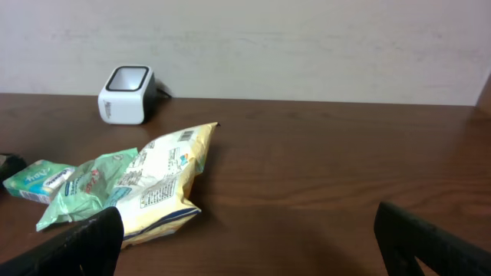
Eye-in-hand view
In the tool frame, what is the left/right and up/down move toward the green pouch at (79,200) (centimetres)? You'd move 18.3 cm left and 10.7 cm down.
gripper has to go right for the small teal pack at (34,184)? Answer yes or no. no
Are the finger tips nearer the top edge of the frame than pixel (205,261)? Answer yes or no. Yes.
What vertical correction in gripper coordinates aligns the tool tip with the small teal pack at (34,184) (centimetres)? Go 11.0 cm down.
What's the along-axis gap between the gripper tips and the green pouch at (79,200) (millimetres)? 147 mm.
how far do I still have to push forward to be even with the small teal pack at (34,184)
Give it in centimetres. Approx. 18.0 cm.
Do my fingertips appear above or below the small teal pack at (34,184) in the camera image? In the camera image, the fingertips are below the small teal pack at (34,184).
